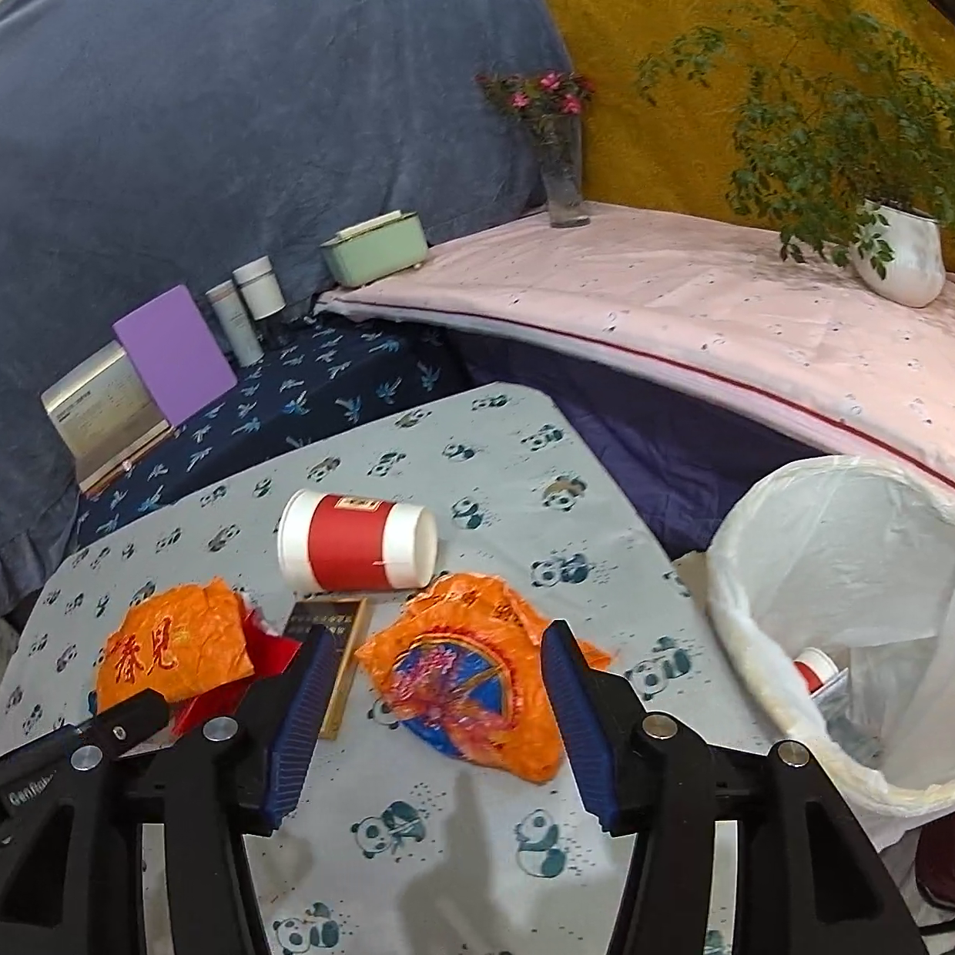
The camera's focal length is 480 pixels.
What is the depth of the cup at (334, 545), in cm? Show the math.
Actual size ≈ 10.2 cm
Opposite edges: (276, 545), (437, 545)
Size in pixels = 437 - 276 = 161 px
Depth = focal length * actual size / size in pixels = 480 * 10.2 / 161 = 30.4 cm
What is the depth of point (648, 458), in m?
0.67
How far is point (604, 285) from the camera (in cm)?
55.4
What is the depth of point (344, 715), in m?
0.25
